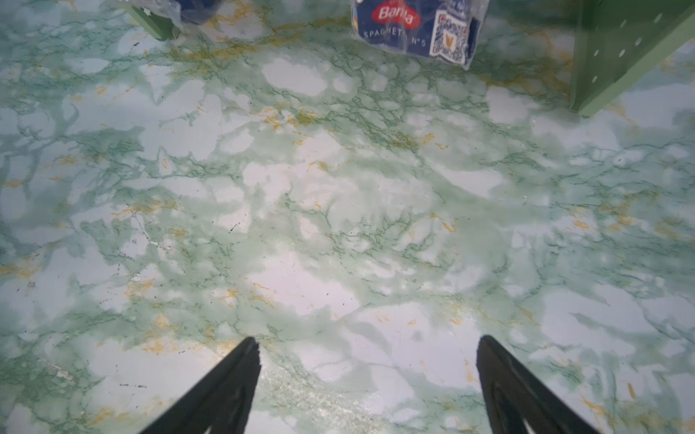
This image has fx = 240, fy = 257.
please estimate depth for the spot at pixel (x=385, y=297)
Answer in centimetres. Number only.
22.7

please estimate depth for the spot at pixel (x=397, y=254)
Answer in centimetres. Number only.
23.4

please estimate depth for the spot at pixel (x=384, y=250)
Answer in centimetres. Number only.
23.6

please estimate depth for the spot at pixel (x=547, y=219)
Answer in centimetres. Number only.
23.0

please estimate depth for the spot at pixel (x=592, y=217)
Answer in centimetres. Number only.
22.7

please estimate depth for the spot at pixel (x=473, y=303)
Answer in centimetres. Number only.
22.0

